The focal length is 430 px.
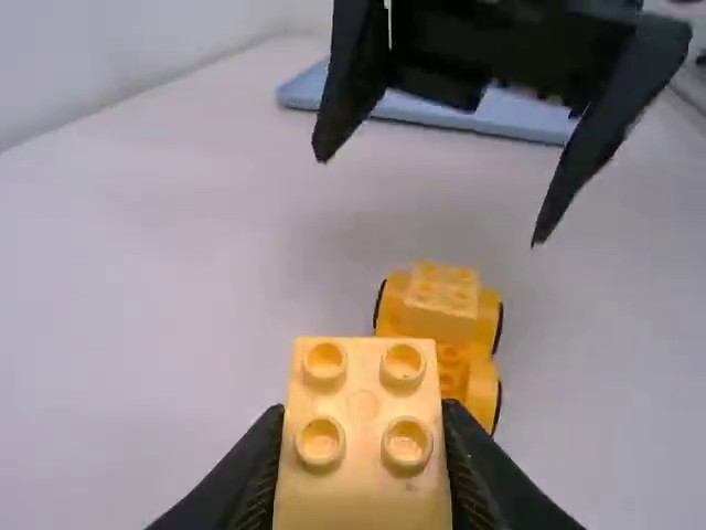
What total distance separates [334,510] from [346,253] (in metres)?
0.214

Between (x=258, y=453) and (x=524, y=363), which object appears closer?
(x=258, y=453)

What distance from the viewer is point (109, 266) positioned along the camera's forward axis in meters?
0.259

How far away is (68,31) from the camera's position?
439 millimetres

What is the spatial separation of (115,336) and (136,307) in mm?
21

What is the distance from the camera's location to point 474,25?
7.25 inches

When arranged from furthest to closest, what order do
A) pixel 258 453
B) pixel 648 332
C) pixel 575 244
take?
pixel 575 244
pixel 648 332
pixel 258 453

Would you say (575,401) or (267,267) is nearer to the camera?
(575,401)

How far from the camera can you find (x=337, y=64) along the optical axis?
0.174m

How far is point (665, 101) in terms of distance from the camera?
0.626m

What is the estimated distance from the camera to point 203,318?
0.230m

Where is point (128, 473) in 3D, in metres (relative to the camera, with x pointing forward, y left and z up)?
(0.163, 0.089, -0.078)

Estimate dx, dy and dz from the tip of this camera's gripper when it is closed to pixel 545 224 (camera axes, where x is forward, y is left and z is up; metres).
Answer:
(0.065, -0.068, 0.051)

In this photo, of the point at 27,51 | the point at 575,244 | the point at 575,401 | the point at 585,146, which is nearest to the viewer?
the point at 585,146

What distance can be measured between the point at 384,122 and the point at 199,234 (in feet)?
0.900

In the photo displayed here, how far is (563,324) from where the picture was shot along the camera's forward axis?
241mm

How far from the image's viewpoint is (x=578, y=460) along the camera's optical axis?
17.7 centimetres

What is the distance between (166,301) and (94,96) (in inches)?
14.80

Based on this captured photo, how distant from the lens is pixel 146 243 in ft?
0.918

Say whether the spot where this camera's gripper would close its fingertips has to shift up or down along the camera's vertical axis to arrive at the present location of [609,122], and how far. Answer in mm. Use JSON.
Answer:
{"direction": "up", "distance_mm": 87}

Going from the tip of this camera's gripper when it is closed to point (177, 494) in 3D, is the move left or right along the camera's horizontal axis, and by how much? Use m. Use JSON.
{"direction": "left", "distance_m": 0.069}

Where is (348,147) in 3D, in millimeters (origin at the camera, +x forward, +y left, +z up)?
(423, 14, 120)

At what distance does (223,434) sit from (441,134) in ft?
1.262

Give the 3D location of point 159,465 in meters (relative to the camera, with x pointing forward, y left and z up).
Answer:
(0.166, 0.079, -0.076)

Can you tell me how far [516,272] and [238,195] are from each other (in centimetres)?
21.3

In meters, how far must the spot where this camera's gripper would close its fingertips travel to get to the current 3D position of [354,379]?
0.013
